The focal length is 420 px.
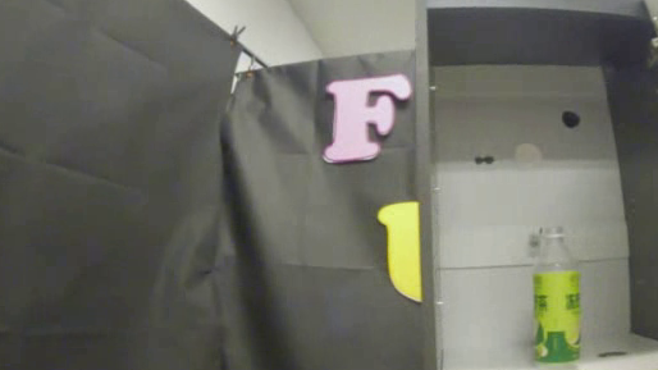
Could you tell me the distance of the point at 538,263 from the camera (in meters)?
0.48

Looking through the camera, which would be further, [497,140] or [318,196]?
[318,196]

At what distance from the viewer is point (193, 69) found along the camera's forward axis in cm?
125.0

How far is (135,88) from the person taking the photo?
1.00 meters

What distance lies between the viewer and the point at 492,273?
69.8 centimetres

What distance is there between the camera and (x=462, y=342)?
680mm

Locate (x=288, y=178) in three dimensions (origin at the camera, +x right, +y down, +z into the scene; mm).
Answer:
(-129, -23, 1288)

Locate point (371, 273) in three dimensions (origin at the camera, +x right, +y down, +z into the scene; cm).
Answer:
(11.1, 27.2, 108.5)

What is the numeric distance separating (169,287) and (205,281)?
151 millimetres

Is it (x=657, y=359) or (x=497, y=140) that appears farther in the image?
(x=497, y=140)

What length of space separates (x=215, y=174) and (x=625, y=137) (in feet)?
3.78

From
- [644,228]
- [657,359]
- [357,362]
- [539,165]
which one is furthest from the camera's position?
[357,362]

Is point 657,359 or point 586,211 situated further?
point 586,211

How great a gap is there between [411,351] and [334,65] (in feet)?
3.64

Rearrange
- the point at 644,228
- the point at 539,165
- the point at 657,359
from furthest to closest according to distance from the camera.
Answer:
the point at 539,165 → the point at 644,228 → the point at 657,359

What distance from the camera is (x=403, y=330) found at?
984mm

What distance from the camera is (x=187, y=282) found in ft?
3.53

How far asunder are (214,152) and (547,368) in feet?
3.85

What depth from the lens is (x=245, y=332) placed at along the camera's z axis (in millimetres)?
1119

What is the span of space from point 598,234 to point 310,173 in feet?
2.83

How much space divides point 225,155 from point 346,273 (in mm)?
598

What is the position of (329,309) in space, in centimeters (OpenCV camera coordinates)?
(-1.0, 38.2, 107.6)

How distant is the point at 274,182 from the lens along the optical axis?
128.7 centimetres
